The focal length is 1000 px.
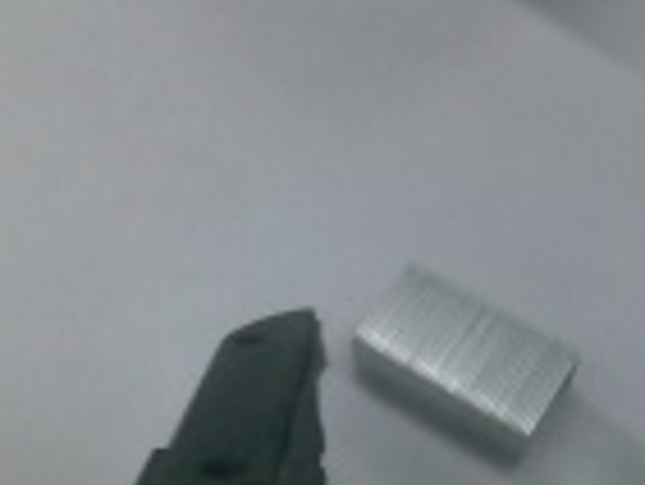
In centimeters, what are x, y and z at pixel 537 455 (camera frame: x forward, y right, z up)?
(11.4, 2.5, -2.5)

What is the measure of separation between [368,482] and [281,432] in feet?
0.139

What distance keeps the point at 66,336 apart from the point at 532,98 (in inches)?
2.89

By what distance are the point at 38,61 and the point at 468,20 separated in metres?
0.066

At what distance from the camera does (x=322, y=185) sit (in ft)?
0.456

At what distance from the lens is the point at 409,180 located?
13.9 centimetres

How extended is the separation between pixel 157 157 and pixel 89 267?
20mm

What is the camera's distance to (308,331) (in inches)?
3.58

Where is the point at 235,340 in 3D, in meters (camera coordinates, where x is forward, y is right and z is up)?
(0.090, -0.008, -0.009)

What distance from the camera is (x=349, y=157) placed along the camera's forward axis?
142mm

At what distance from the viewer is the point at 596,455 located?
11.3 cm

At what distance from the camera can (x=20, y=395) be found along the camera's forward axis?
124mm

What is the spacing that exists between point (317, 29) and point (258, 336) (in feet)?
0.255

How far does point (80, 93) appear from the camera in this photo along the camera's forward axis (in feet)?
0.499

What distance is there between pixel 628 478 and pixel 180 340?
0.057m

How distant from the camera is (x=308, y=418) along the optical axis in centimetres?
8.3

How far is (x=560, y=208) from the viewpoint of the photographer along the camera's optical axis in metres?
0.134

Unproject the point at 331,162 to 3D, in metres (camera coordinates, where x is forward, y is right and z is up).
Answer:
(0.141, 0.002, 0.011)
